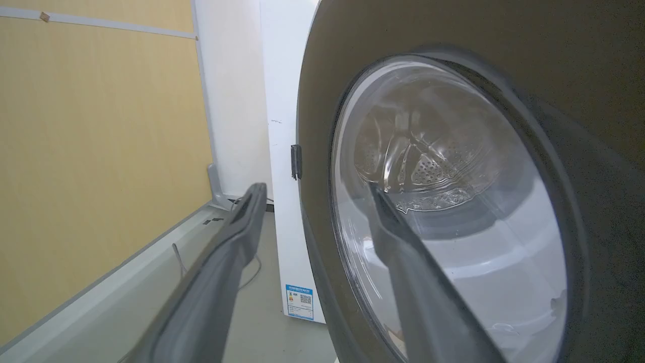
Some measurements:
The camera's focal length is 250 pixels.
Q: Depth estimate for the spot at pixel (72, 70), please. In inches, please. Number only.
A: 23.5
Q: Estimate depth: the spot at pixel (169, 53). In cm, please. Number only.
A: 85.7
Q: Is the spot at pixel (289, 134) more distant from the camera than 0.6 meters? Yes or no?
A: no
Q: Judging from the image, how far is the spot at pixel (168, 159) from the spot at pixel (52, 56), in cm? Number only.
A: 43.3
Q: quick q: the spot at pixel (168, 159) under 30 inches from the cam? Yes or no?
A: no
